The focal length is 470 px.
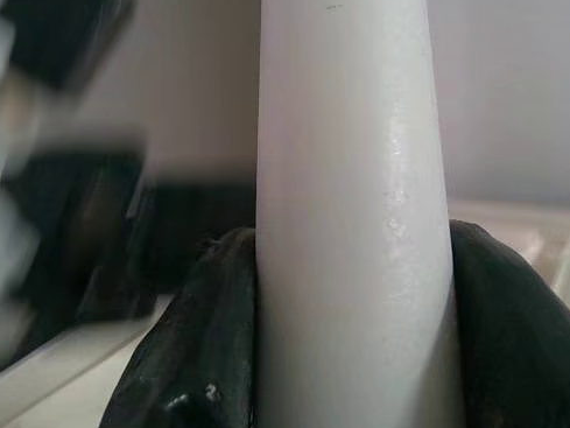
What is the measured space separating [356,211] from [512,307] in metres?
0.025

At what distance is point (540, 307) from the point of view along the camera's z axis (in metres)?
0.061

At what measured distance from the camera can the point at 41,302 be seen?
0.112 meters

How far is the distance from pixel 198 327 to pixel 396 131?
0.042 m

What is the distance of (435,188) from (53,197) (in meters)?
0.089

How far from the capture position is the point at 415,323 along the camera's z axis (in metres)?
0.068

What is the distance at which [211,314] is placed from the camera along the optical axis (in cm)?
6.6

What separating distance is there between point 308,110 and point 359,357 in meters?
0.039

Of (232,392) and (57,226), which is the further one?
(57,226)

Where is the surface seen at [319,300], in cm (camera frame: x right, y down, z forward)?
(0.5, 1.3, 7.0)

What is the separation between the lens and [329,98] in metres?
0.074

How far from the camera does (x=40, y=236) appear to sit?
0.112m

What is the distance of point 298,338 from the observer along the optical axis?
7.1 centimetres

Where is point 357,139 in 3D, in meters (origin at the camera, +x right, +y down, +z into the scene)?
(0.011, -0.012, 0.073)

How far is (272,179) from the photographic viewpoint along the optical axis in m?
0.079

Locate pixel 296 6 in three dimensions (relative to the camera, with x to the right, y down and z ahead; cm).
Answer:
(0.2, -3.6, 8.0)

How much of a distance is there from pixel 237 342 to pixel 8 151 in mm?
79

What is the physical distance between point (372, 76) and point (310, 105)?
1.1 cm

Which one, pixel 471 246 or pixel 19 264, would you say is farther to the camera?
pixel 19 264

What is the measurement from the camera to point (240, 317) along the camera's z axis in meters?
0.068
